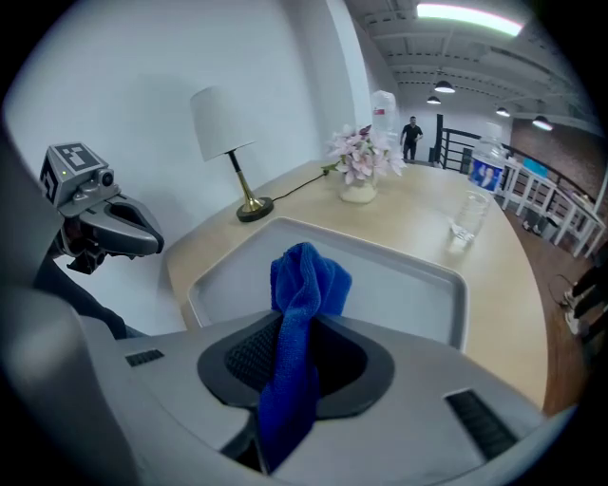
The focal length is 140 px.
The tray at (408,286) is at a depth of 17 centimeters.
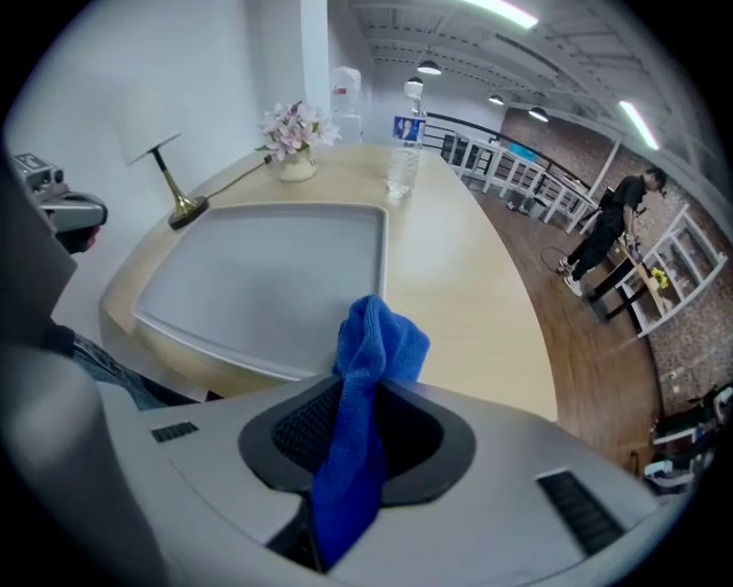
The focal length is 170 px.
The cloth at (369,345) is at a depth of 10 centimeters.
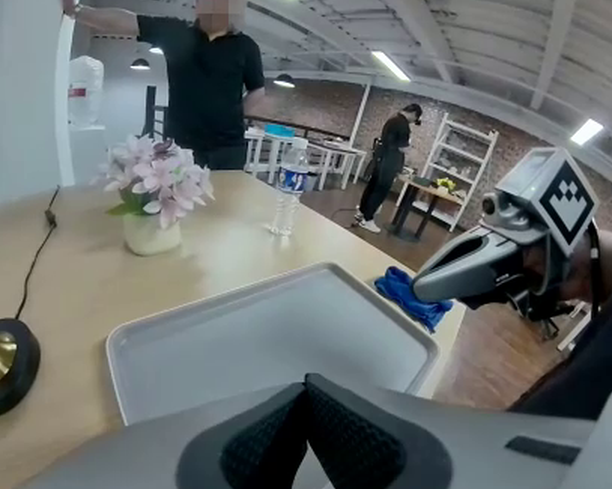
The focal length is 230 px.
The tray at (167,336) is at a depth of 24 centimeters.
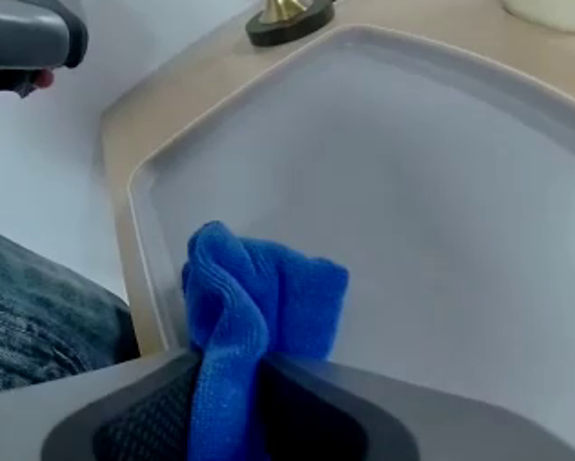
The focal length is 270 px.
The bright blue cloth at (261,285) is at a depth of 11 centimeters.
